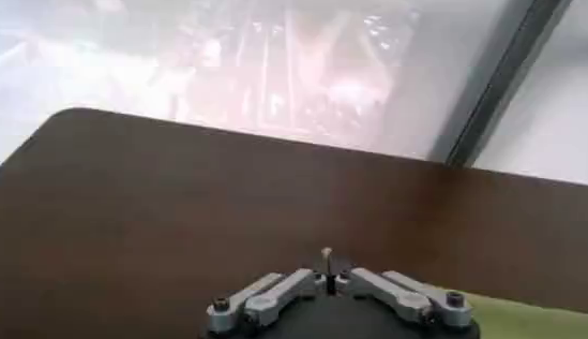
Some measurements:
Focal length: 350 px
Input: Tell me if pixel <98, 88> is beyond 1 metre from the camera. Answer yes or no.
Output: No
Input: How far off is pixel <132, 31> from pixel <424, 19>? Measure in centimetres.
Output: That's roughly 42.5 centimetres.
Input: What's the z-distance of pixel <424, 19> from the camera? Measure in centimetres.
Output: 52.8 centimetres from the camera.
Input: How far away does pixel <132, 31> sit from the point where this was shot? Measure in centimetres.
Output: Looks like 50.5 centimetres.
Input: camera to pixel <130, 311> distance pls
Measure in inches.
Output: That's 10.7 inches.
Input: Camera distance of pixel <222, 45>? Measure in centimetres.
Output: It's roughly 52.7 centimetres from the lens.
